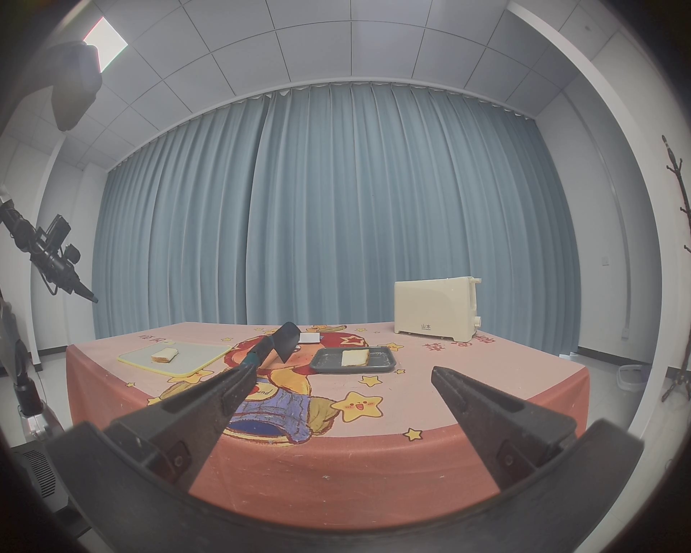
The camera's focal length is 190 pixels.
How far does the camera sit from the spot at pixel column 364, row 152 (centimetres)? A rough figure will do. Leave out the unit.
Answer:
127
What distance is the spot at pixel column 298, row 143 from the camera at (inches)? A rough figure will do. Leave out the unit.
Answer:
51
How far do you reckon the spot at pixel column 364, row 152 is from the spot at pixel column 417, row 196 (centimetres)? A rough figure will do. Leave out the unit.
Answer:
53
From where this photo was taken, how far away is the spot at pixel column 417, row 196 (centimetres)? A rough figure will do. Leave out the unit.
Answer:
124
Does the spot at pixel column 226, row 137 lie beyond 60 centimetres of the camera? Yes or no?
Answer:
yes
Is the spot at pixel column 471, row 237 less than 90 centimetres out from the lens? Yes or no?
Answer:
no
